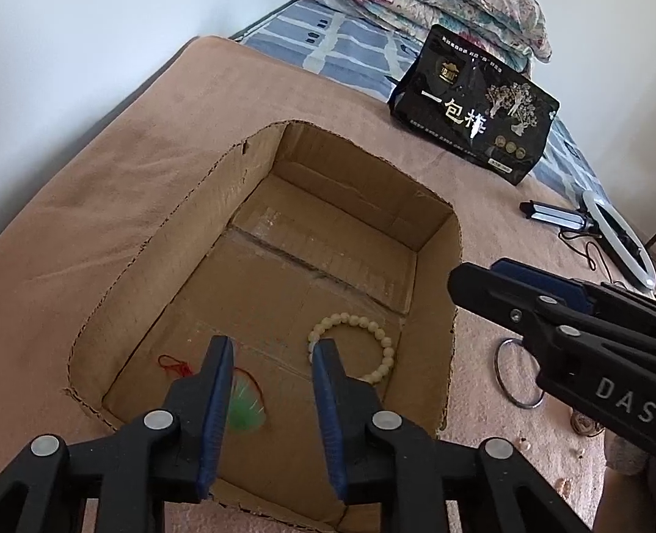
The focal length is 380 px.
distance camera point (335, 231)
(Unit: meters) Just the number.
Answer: 0.311
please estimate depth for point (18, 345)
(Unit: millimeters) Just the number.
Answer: 166
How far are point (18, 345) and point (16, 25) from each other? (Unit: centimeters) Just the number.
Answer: 21.5
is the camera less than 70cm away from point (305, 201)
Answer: Yes
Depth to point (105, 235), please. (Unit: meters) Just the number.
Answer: 0.234
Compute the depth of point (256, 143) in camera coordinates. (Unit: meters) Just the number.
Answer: 0.266
